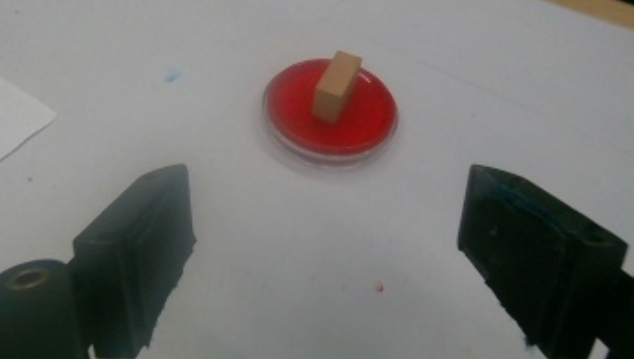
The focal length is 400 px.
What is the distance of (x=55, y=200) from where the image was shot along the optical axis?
0.192 m

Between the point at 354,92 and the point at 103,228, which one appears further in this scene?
the point at 354,92

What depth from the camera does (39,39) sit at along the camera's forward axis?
25.6cm

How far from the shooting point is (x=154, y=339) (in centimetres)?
16.3

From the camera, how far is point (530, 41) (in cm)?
32.6

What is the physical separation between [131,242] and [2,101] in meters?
0.226

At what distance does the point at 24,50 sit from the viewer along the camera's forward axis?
0.248 metres

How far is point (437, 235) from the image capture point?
0.694 ft

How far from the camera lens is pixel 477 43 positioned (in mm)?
314

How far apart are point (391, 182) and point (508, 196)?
142 mm

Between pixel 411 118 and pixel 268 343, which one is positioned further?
pixel 411 118

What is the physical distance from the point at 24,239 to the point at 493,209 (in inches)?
7.83

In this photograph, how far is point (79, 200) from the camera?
194 millimetres

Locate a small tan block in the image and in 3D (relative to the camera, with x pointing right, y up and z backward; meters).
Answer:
[338, 87], at (0.011, 0.048, -0.209)

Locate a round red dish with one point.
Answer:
(286,114)

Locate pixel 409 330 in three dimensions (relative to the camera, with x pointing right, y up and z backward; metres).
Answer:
(0.041, -0.068, -0.181)

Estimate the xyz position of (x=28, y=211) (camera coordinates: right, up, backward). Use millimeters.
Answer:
(-142, -16, -187)

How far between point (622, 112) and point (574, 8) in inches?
5.92

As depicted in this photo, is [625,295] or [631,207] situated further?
[631,207]
